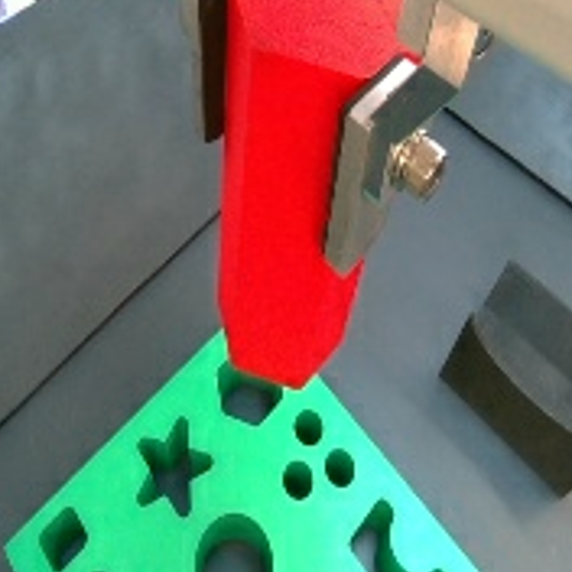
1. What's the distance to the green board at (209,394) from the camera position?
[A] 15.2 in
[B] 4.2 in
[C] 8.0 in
[A] 15.2 in
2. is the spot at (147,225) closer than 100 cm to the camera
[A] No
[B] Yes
[B] Yes
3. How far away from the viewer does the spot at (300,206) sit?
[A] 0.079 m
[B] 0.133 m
[B] 0.133 m
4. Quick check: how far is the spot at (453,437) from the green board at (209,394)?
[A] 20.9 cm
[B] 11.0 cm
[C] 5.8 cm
[A] 20.9 cm
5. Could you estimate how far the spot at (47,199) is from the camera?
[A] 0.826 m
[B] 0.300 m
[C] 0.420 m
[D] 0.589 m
[C] 0.420 m
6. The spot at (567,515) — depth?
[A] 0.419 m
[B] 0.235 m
[A] 0.419 m
